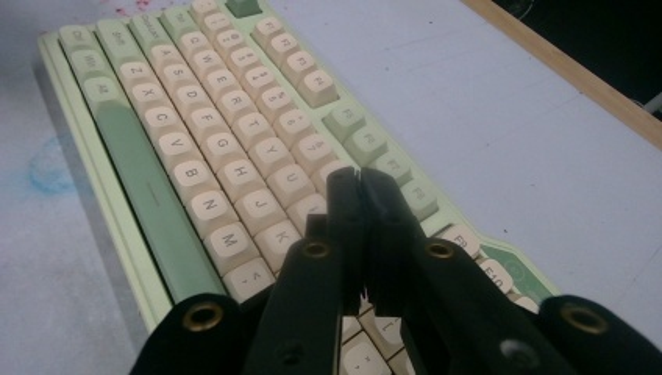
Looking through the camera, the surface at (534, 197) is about 0.228m away.
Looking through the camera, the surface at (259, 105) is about 0.183m away.
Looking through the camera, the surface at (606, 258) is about 0.210m away.
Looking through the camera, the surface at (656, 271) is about 0.212m away.
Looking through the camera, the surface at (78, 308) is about 0.138m away.
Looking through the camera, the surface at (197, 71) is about 0.192m away.
